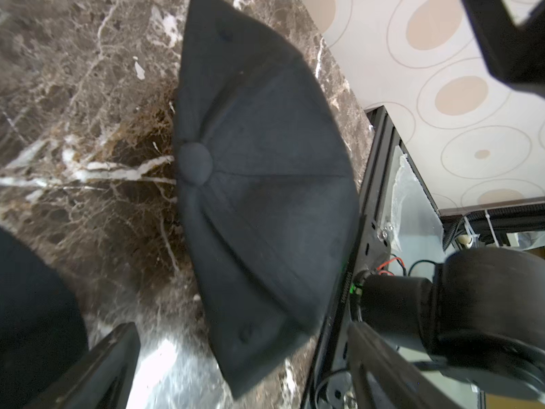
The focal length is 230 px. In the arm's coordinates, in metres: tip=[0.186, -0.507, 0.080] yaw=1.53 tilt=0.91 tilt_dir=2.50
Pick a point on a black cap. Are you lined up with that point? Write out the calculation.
Black cap: at (267, 193)
Spot straight below the gripper: (180, 307)
Error right in the picture: about 0.006 m
Error up in the picture: about 0.055 m
Picture right, in the arm's axes = (cos(yaw), sin(yaw)) = (cos(1.53), sin(1.53)) = (0.041, 0.999)
Picture up, in the arm's axes = (-sin(yaw), cos(yaw)) = (-0.999, 0.041)
Move = error right * picture right + error up * picture up = 0.006 * (0.041, 0.999) + 0.055 * (-0.999, 0.041) = (-0.055, 0.008) m
Goal = tip + move = (0.186, -0.507) + (-0.055, 0.008) = (0.131, -0.499) m
Length of the move = sqrt((-0.055)^2 + 0.008^2) = 0.056 m
Lined up (within 0.02 m)? 0.056 >= 0.02, so no
